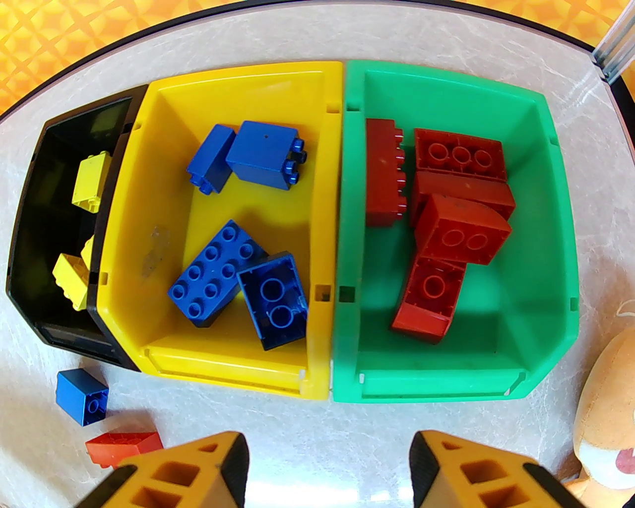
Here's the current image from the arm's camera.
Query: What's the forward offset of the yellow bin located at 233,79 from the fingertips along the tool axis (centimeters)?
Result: 13.0 cm
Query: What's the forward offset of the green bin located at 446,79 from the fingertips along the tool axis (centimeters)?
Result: 11.7 cm
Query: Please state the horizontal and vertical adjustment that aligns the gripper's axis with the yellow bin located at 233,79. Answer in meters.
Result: Left 0.050 m, up 0.109 m
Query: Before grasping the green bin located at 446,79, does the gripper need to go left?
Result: No
